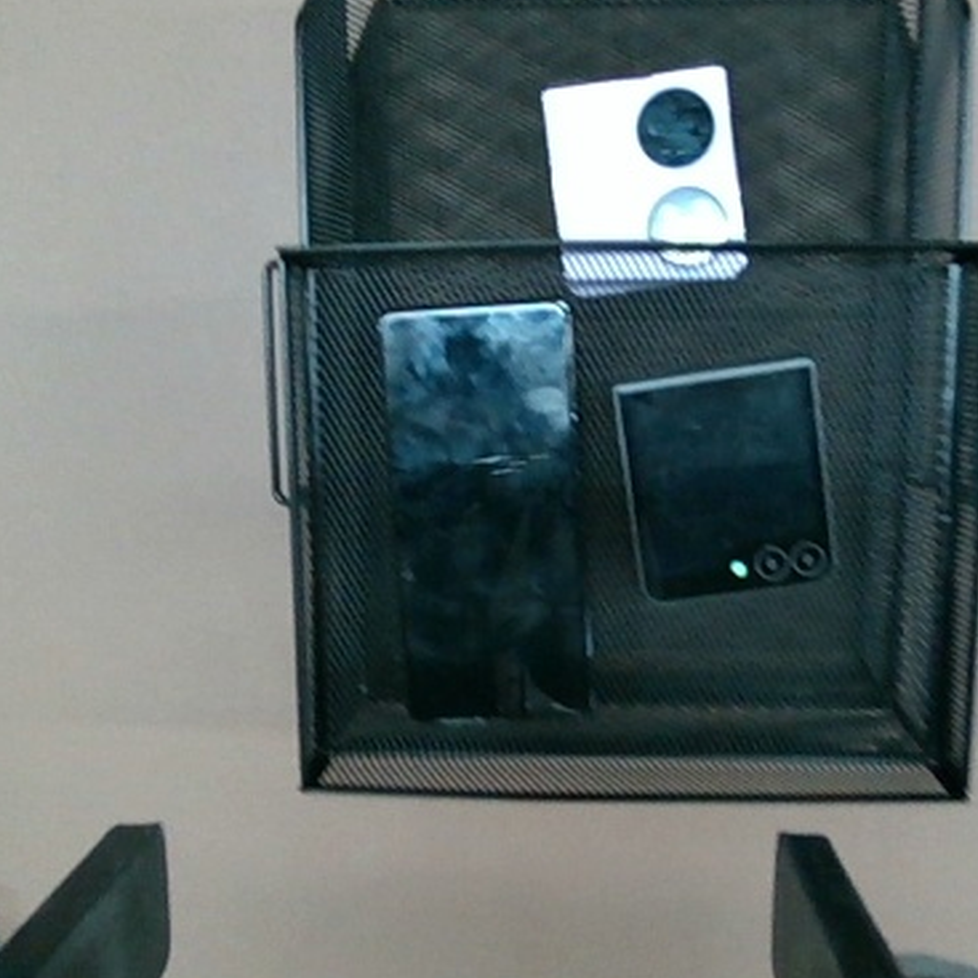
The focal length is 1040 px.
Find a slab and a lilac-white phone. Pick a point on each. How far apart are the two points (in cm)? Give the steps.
Slab: at (481, 510), depth ≈ 41.3 cm
Lilac-white phone: at (646, 169), depth ≈ 41.7 cm
Offset in the image plane ≈ 15.3 cm
Depth offset = 41.7 − 41.3 = 0.4 cm
Straight-line distance = √(offset in the image plane² + depth offset²) = √(15.3² + 0.4²) = 15.3 cm
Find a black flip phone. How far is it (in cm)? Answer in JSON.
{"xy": [723, 478], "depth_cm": 38.5}
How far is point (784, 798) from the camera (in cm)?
36.8
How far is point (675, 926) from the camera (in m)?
0.544
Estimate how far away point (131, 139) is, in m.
0.508
